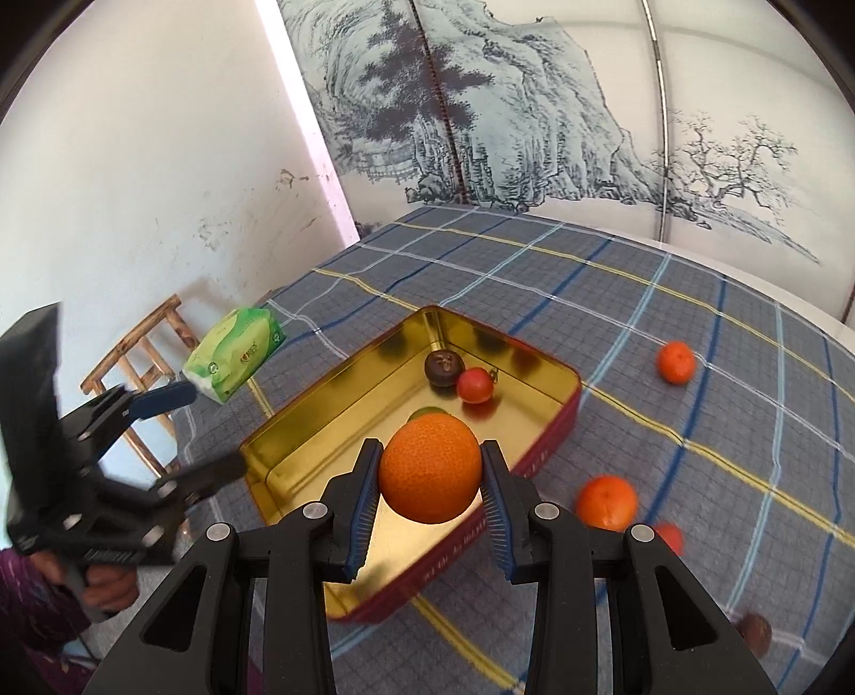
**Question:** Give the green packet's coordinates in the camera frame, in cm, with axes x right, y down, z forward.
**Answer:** -23.8, -3.3, 37.8

